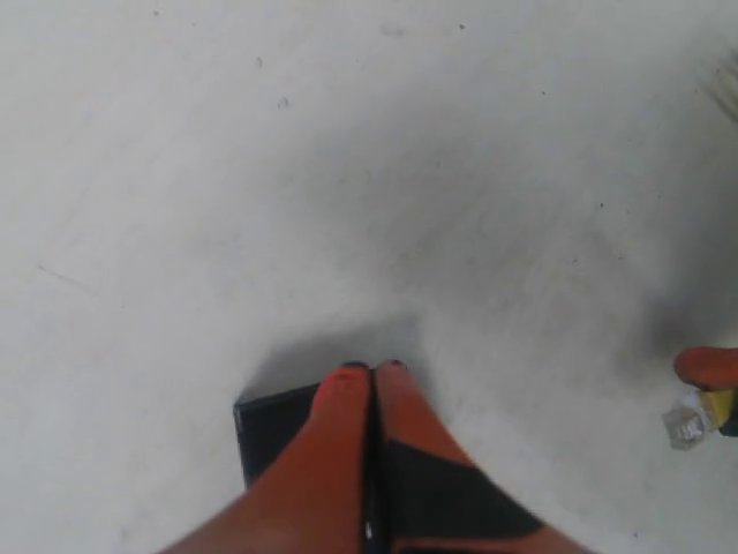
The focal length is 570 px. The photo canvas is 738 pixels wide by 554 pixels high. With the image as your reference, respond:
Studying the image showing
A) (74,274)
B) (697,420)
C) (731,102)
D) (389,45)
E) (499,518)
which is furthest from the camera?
(731,102)

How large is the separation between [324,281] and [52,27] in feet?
0.384

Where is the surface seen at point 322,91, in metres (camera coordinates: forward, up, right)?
(0.206, 0.058, -0.016)

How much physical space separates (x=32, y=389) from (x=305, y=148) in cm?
11.0

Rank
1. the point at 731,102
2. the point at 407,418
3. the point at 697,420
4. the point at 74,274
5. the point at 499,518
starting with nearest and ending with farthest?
the point at 499,518 → the point at 407,418 → the point at 74,274 → the point at 697,420 → the point at 731,102

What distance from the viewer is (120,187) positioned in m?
0.176

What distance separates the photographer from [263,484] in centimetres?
7.3

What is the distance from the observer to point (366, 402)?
97 mm

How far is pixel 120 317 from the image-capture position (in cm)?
16.8

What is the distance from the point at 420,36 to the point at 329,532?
0.660ft

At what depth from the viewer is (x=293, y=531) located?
62 millimetres

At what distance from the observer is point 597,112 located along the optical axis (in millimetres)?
246

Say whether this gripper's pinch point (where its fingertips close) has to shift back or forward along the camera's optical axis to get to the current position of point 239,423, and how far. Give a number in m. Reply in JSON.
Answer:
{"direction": "forward", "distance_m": 0.037}

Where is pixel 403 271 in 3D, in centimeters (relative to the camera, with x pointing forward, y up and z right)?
(20.1, -0.7, 1.3)

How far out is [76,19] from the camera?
0.600ft

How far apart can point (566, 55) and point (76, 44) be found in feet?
0.625

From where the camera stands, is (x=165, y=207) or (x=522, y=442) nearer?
(x=165, y=207)

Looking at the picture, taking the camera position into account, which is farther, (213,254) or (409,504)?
(213,254)

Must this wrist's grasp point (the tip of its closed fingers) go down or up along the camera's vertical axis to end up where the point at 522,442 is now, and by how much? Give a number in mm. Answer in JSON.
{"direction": "down", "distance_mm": 36}

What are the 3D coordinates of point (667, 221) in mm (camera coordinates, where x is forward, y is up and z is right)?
(245, 13, 128)

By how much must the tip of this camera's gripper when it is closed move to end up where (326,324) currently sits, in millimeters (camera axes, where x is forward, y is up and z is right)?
(68, 7, -15)

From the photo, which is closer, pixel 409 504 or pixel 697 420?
pixel 409 504

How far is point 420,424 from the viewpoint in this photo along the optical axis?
9.0 cm

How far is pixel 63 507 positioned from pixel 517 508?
13.6cm

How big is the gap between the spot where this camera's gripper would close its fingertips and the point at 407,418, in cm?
2.9

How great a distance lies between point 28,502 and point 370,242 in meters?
0.124

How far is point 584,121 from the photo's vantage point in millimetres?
242
